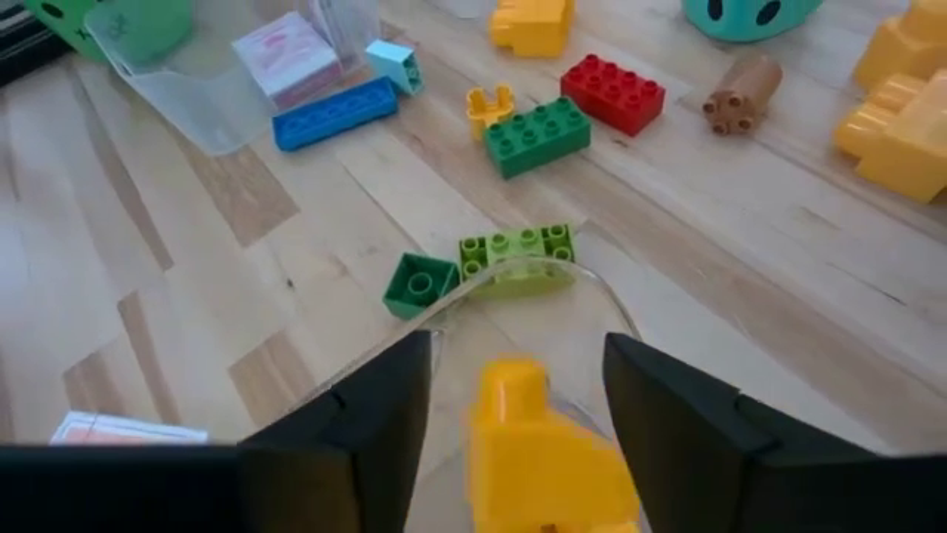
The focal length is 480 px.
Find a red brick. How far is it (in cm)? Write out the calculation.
Location: (619, 91)
Endpoints: (567, 71), (657, 116)
Apparent span = √((657 - 567)² + (116 - 71)²) = 101 px
Real span ≈ 6.8 cm
Depth = focal length · real span / apparent span = 480 · 6.8 / 101 = 32.3 cm
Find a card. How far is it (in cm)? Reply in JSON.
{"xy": [289, 55], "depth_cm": 40.1}
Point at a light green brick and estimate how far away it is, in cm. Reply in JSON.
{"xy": [515, 247], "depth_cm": 26.7}
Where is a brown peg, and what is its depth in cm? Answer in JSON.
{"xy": [740, 91], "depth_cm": 28.4}
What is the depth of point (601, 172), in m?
0.31
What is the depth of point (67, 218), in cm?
37.7
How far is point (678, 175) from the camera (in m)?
0.30
